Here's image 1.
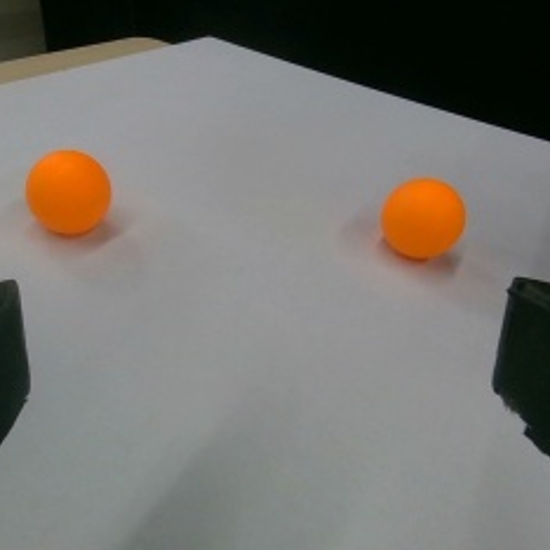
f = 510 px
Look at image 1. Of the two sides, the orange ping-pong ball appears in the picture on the right.
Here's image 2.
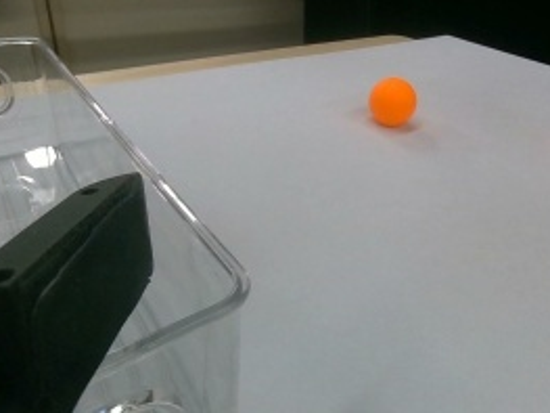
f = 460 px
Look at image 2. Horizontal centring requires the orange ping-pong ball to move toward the left.
